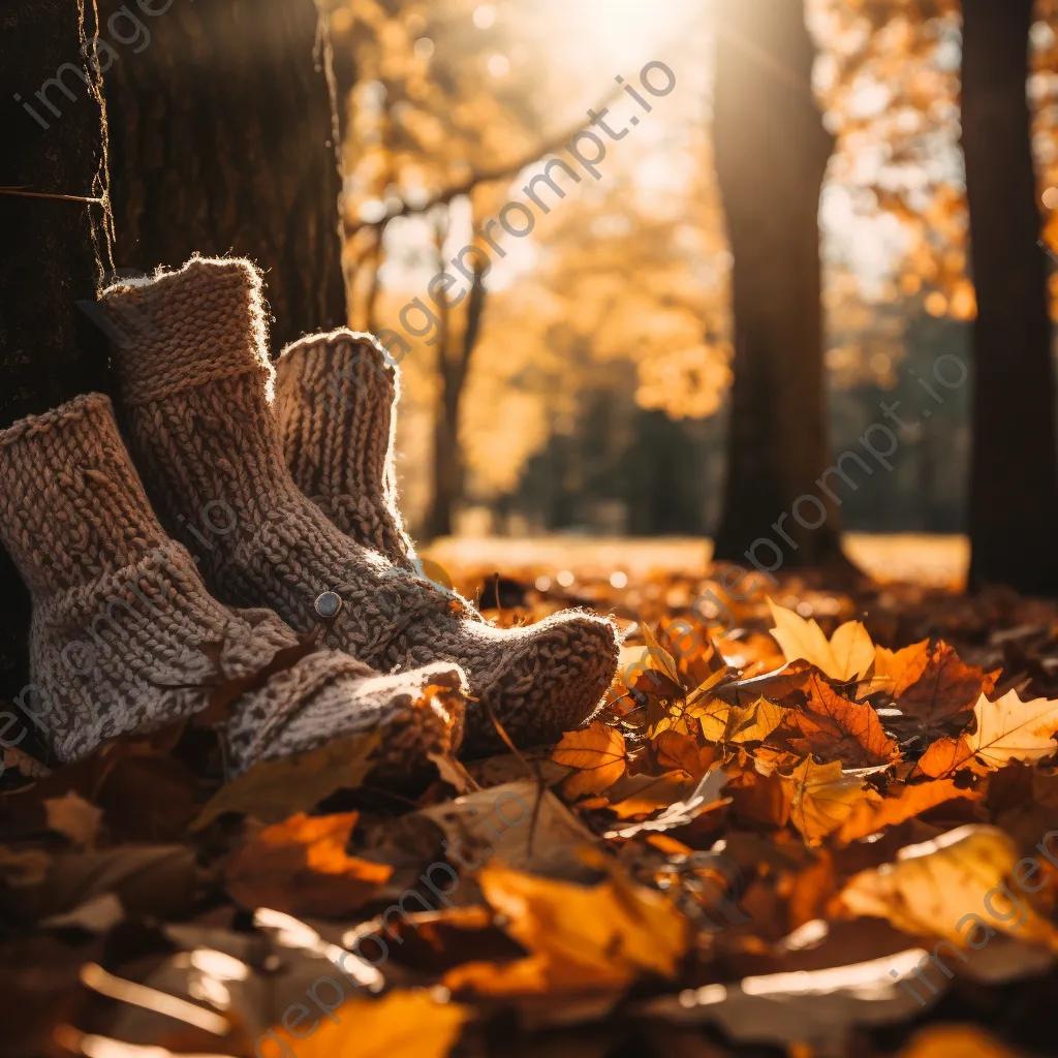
Between the yellow leaf near x=576, y=935 and the ribbed cuff near x=339, y=414, how much farther out is the latter in cm?
42.3 cm
40 cm — is the spot at x=117, y=597 closer than that to the camera? True or false?
False
Say how far the ribbed cuff near x=339, y=414 is from the yellow leaf near x=576, y=935. Use cm.
51.2 cm
From this vantage point, how far off is the spot at x=593, y=666 in cm?
92.7 cm
Who's farther from the camera here, the spot at x=442, y=683 or the spot at x=76, y=347?
The spot at x=76, y=347
